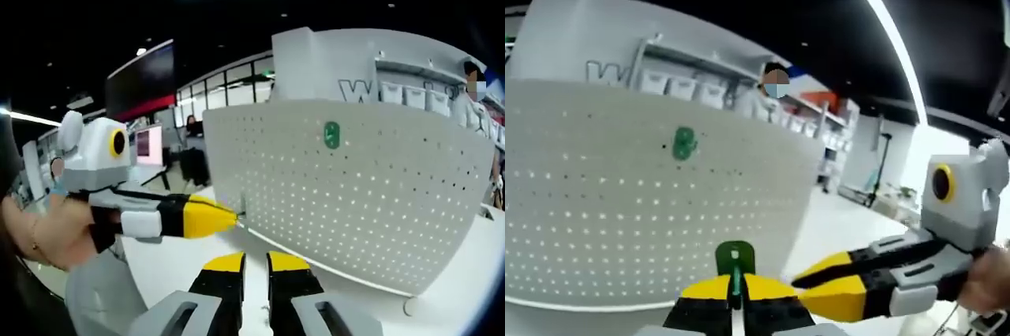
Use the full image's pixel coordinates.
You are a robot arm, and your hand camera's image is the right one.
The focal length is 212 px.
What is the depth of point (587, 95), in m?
0.189
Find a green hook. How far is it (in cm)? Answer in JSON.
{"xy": [683, 143], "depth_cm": 27.4}
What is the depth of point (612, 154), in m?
0.229
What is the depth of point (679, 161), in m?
0.279
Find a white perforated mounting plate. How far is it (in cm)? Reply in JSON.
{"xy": [601, 192], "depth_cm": 23.4}
